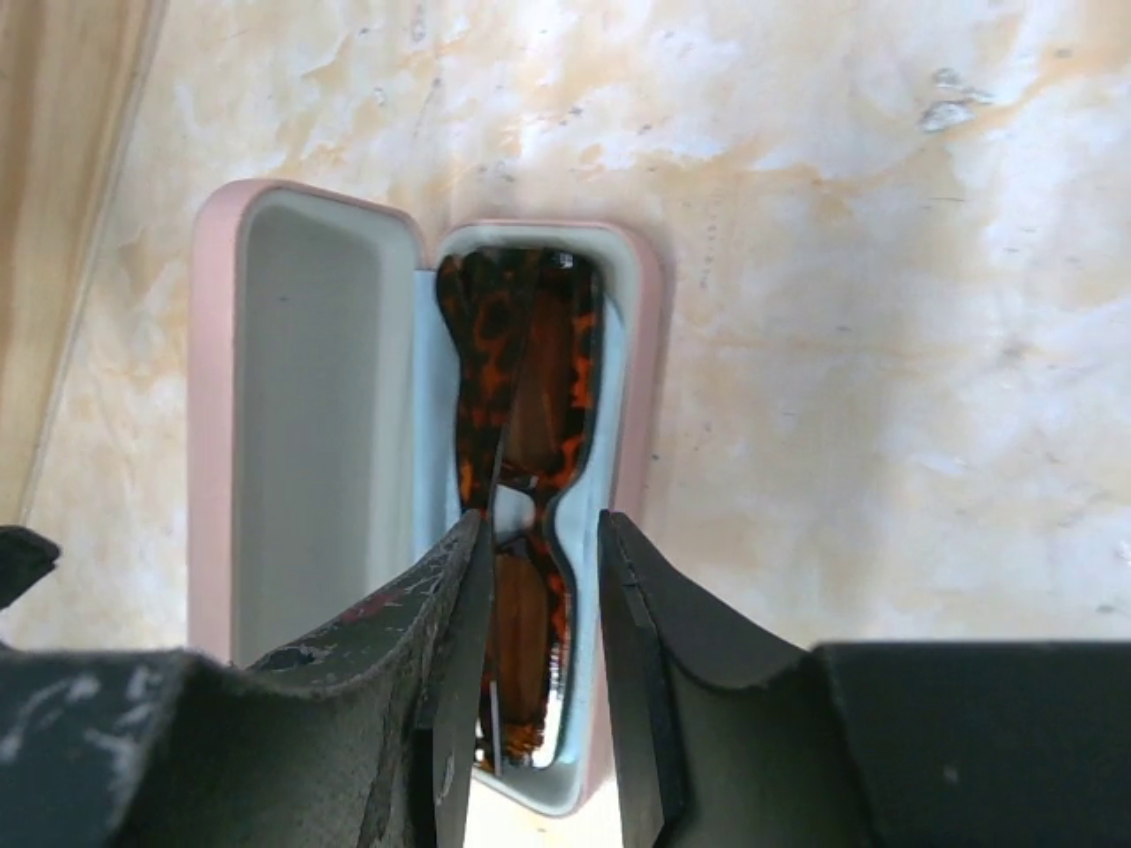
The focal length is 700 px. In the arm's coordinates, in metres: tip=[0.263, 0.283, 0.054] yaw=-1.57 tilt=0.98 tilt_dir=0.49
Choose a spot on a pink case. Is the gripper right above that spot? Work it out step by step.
Pink case: at (292, 257)
Where the gripper would land: (639, 500)
Offset right in the image ≈ -0.050 m
Offset up in the image ≈ 0.057 m
Image right, in the arm's axes = (cos(yaw), sin(yaw)) = (cos(-1.57), sin(-1.57)) = (0.001, -1.000)
Image up, in the arm's axes = (-sin(yaw), cos(yaw)) = (1.000, 0.001)
Move = offset right * image right + offset up * image up = -0.050 * (0.001, -1.000) + 0.057 * (1.000, 0.001) = (0.057, 0.050) m
Target = tip + move = (0.263, 0.283) + (0.057, 0.050) = (0.320, 0.333) m
Distance to move = sqrt(0.057^2 + 0.050^2) = 0.076 m
Lined up (within 0.02 m)? 0.076 >= 0.02, so no
